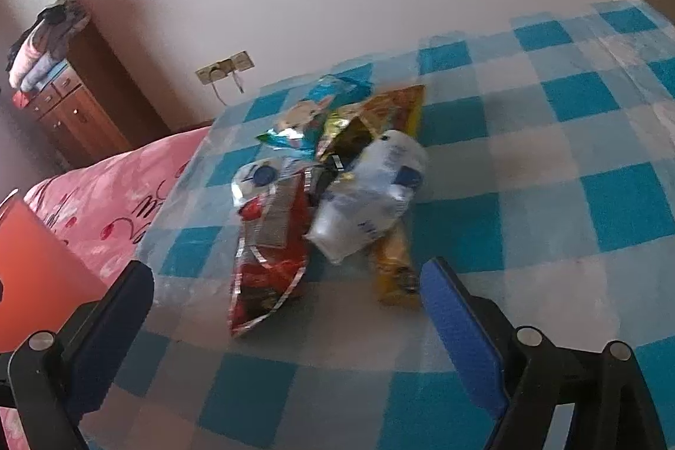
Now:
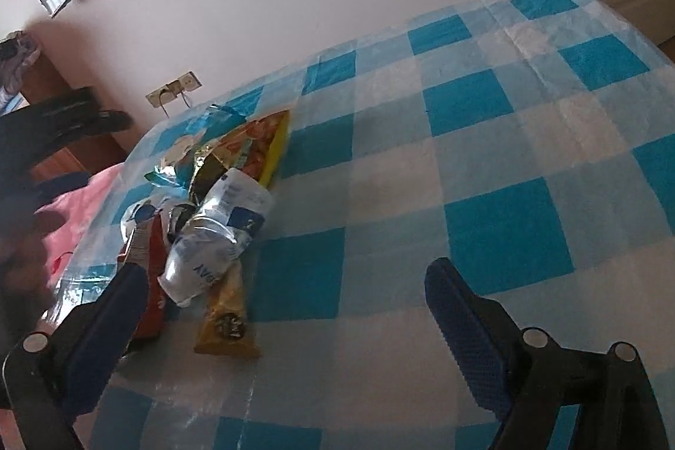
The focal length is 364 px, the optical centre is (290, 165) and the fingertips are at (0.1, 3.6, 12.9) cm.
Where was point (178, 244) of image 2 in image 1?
[334, 201]
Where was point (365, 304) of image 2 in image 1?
[529, 257]
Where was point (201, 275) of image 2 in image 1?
[365, 231]
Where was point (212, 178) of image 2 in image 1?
[354, 141]
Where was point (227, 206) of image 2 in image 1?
[393, 165]
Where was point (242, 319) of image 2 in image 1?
[413, 273]
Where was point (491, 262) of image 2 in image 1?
[622, 224]
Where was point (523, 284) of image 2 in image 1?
[646, 240]
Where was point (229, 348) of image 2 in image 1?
[406, 301]
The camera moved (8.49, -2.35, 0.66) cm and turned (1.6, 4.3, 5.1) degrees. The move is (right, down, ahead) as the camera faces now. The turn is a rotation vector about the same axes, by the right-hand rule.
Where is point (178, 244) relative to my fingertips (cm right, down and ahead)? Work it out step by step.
In image 1: (334, 201)
Lens distortion: small
Without the rotation = (334, 201) rotated by (-1.6, -4.3, -5.1) degrees = (310, 208)
Shift in x = 310 - 178 = 132 px
Pixels from centre = 310 - 290 = 20 px
Depth = (focal length * move right - pixels from centre * move ahead) / shift = (364 * 8.49 - 20 * 0.66) / 132 = (3090.36 - 13.2) / 132 = 3077.16 / 132 = 23.3 cm
Right of the camera ~ -7.5 cm
Down from the camera ~ 5.3 cm
Offset = (right, down, depth) - fingertips = (-7.5, 5.3, 23.3) - (0.1, 3.6, 12.9) = (-7.6, 1.7, 10.4) cm
Between the fingers? no
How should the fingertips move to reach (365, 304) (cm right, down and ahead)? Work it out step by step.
In image 1: (529, 257)
Lens distortion: too large to triangulate
Depth ~ 16.4 cm
Right of the camera ~ 3.6 cm
Down from the camera ~ 6.7 cm
Offset = (right, down, depth) - fingertips = (3.6, 6.7, 16.4) - (0.1, 3.6, 12.9) = (3.5, 3.1, 3.5) cm
Between the fingers? no
